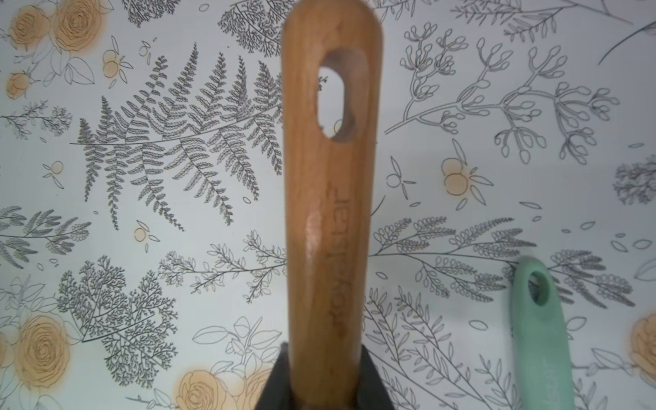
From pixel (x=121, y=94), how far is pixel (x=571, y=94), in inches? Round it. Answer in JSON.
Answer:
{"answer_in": 10}
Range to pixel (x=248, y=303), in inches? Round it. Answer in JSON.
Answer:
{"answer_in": 6}
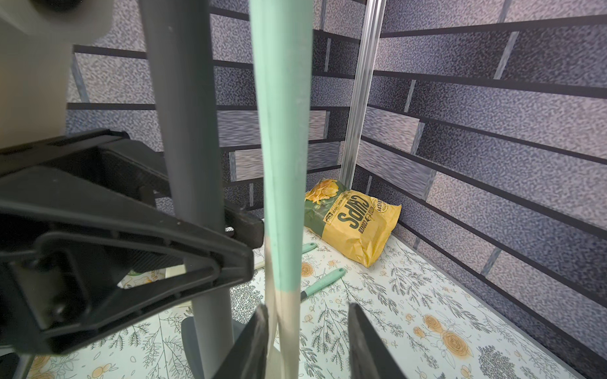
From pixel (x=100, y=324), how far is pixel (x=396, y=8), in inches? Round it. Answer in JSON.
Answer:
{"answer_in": 29}
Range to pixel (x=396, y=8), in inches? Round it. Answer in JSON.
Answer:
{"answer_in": 22}
